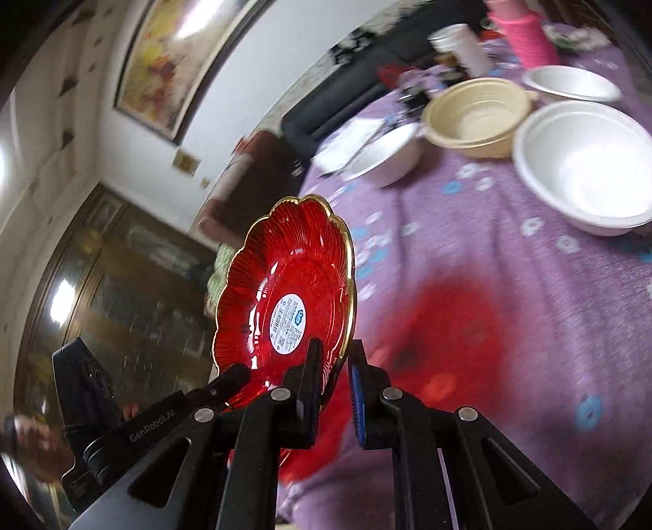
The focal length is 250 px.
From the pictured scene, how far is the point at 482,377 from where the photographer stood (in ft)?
0.490

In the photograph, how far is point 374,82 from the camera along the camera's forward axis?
3.493 ft

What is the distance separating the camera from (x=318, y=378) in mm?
95

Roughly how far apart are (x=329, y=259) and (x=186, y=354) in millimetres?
3229

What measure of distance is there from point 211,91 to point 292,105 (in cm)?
70.1

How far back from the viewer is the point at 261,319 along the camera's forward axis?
0.682 feet

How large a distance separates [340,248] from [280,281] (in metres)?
0.081

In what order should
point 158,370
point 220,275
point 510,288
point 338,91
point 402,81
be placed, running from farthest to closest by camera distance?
point 158,370, point 220,275, point 338,91, point 402,81, point 510,288

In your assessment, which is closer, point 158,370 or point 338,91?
point 338,91

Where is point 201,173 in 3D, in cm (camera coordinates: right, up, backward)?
(-135.4, 111.5, -218.0)

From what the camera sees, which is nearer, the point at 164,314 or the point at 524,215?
the point at 524,215

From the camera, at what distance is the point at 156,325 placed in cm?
246.5

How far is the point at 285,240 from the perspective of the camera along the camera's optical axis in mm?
190

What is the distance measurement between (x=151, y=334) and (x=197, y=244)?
139.1 cm

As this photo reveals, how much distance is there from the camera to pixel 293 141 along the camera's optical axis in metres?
1.498

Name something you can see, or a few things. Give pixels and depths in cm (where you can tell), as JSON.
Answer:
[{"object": "pink cup", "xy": [525, 36]}, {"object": "cream bowl", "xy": [476, 118], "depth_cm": 25.0}, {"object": "large white bowl", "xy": [582, 162]}]

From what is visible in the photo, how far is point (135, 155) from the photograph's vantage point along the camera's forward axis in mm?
1920

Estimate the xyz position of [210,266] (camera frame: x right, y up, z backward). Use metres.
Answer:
(-1.706, 0.203, -3.205)
